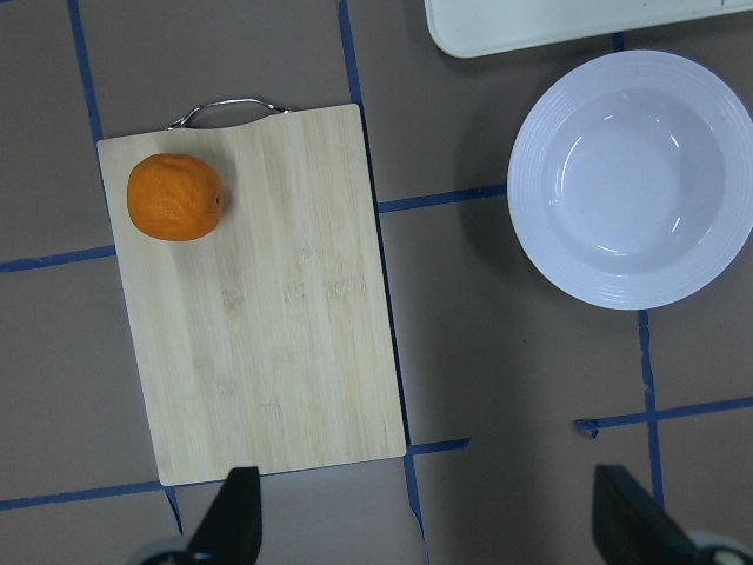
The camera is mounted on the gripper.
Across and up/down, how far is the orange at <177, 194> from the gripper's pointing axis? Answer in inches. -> Left: 6.9 inches, then up: 3.9 inches.
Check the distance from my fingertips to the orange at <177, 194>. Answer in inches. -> Roughly 13.9 inches.
